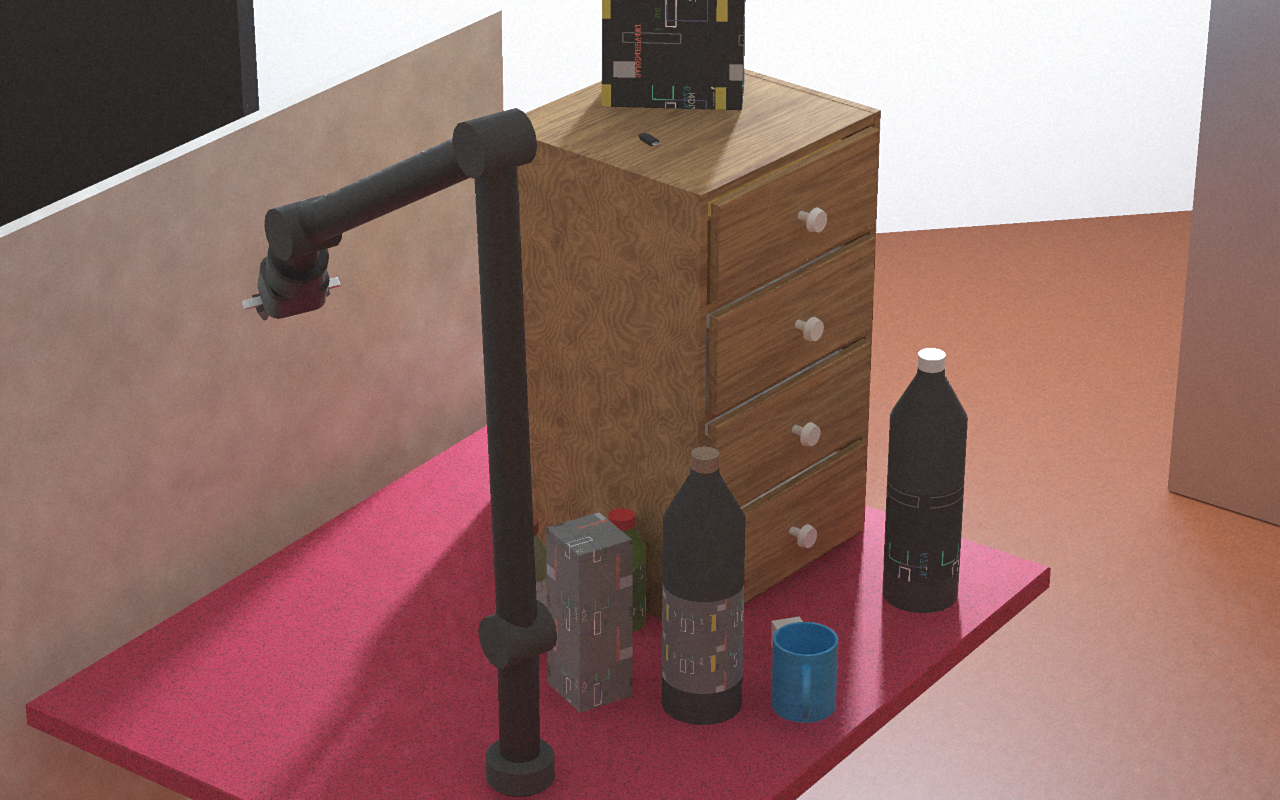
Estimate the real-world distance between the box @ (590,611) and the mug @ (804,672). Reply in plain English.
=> The distance separating the box @ (590,611) and the mug @ (804,672) is roughly 24 centimetres.
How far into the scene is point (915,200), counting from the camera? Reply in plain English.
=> Seen from the camera, point (915,200) lies at a depth of 642 centimetres.
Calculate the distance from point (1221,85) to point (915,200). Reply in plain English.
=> As the crow flies, point (1221,85) to point (915,200) is 137 centimetres.
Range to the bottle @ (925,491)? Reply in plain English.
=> In camera coordinates, the bottle @ (925,491) has a depth of 357 centimetres.
